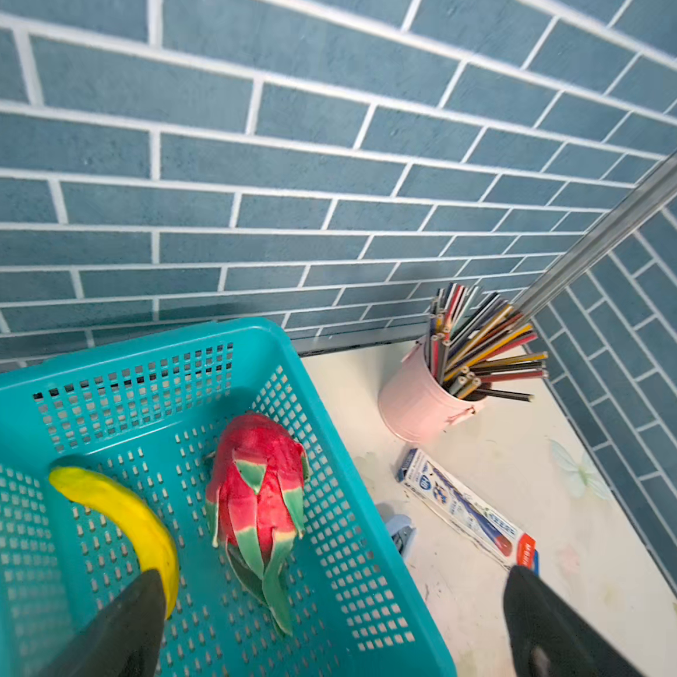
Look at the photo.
Query: Imagine looking back at the camera from the far side of the scene. Would the dragon fruit located at (254, 491) be on your left or right compared to the yellow banana located at (84, 486)?
Result: left
Query: Suppose the picture is spun 180°: on which side of the dragon fruit located at (254, 491) does the yellow banana located at (84, 486) land, right or left?
Result: right
